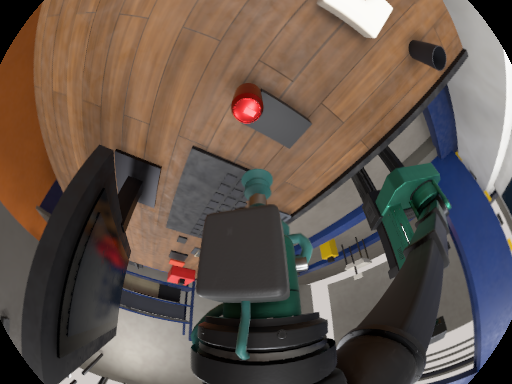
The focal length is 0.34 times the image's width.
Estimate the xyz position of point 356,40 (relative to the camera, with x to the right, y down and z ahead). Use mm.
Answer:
(244, -368, 251)

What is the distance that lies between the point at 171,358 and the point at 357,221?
6210 mm

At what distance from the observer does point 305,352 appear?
1.61 inches

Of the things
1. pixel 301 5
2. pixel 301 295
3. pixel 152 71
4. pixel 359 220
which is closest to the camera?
pixel 301 5

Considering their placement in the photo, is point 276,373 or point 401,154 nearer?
point 276,373

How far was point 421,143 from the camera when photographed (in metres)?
1.43

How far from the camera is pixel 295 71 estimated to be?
337mm

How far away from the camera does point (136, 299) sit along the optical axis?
262.5 cm

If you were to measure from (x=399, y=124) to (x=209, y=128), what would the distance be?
616 mm

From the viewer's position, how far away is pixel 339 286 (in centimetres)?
775.1

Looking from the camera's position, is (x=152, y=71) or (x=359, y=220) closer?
(x=152, y=71)

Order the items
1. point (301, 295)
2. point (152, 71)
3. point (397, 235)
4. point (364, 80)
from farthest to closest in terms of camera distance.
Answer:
point (301, 295), point (397, 235), point (364, 80), point (152, 71)

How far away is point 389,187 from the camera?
60.6 cm

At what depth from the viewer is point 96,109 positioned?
34.1 cm

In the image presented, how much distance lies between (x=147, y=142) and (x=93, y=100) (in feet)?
0.85

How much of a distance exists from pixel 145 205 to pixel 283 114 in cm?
74.2

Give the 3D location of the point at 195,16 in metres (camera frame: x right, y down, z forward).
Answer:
(-0.133, -0.384, 0.219)

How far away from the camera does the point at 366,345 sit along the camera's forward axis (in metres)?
0.06

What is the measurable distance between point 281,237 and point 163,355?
6.28 meters

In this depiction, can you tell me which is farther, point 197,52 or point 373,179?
point 373,179

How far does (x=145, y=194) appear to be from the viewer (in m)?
0.64

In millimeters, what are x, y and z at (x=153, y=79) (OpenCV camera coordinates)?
(-265, -291, 323)

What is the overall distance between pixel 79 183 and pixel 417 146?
2760 mm
